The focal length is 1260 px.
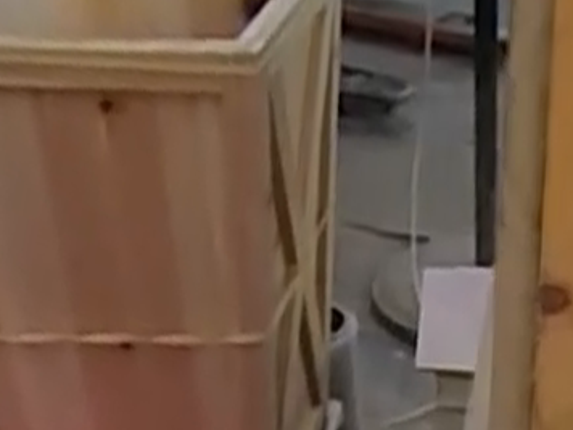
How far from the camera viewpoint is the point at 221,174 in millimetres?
809

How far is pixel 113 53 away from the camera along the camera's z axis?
778 mm

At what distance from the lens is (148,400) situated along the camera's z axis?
916 millimetres

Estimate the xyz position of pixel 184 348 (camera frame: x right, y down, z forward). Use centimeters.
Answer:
(-7.1, 9.3, 87.3)

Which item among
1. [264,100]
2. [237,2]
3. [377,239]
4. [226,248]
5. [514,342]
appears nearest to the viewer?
[514,342]

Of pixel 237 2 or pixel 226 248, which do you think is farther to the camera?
pixel 237 2

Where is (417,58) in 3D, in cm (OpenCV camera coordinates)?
(27.8, -33.0, 268.0)

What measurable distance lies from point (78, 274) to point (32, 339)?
6.6 centimetres

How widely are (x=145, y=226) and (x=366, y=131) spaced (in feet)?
5.105

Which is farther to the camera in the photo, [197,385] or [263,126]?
[197,385]

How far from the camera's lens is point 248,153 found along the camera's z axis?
0.793 meters

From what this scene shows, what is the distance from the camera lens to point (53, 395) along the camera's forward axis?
36.51 inches

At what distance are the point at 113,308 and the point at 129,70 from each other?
17.8 cm

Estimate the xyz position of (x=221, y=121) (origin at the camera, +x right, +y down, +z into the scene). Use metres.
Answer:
(-0.040, -0.058, 0.783)

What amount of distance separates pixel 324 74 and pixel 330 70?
0.048 feet

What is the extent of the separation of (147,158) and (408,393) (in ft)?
3.385

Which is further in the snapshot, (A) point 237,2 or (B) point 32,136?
(A) point 237,2

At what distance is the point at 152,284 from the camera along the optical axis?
85.7 centimetres

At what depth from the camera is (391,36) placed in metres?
2.759

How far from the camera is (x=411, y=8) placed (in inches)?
100.10

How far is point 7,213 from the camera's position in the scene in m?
0.864

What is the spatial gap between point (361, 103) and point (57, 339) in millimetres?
1624

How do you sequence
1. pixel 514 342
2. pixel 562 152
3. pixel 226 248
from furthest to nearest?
1. pixel 226 248
2. pixel 514 342
3. pixel 562 152
